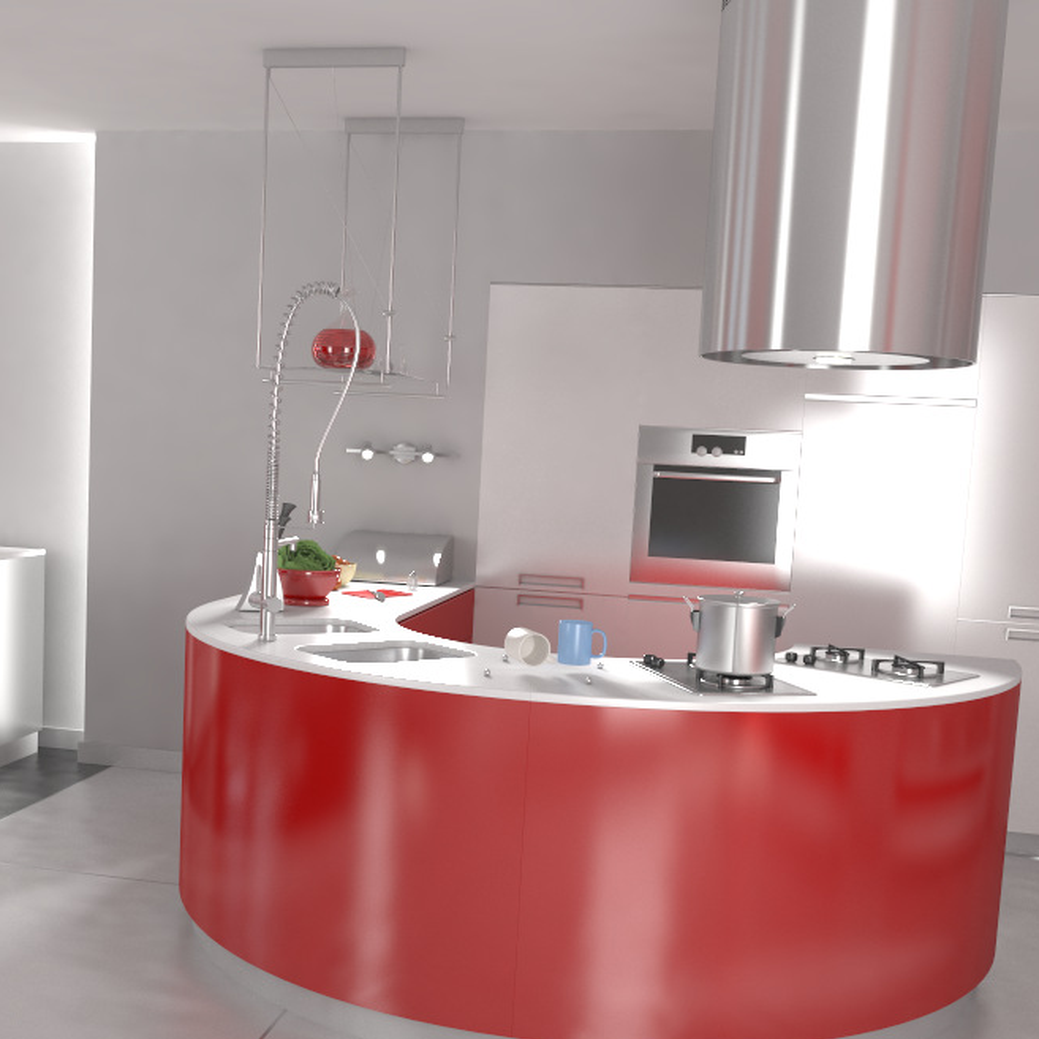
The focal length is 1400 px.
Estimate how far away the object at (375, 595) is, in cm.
487.5
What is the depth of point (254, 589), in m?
4.220
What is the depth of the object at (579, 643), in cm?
336.6
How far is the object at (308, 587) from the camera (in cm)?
449.0
